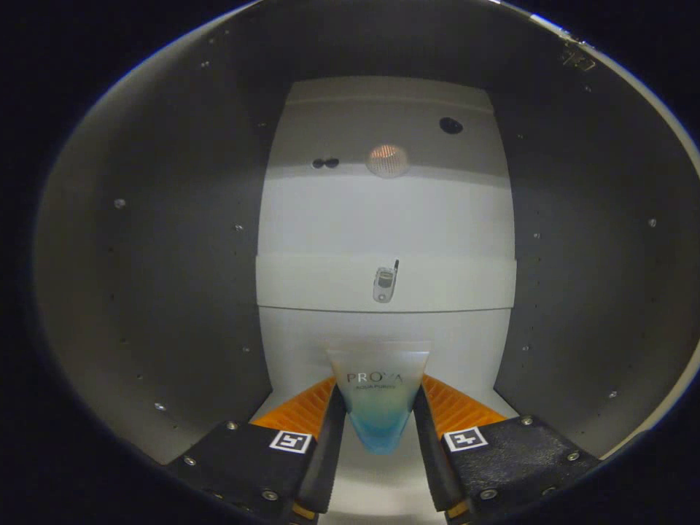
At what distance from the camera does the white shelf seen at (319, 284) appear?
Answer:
293 millimeters.
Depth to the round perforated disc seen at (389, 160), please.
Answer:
292 millimeters.
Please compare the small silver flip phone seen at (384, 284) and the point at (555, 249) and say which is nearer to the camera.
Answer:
The point at (555, 249).
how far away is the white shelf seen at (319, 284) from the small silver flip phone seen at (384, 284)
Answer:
81 millimeters.
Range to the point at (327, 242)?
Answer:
294 millimeters.
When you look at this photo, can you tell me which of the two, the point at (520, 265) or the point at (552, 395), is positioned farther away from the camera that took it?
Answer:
The point at (520, 265).
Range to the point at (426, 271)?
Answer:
281 millimeters.
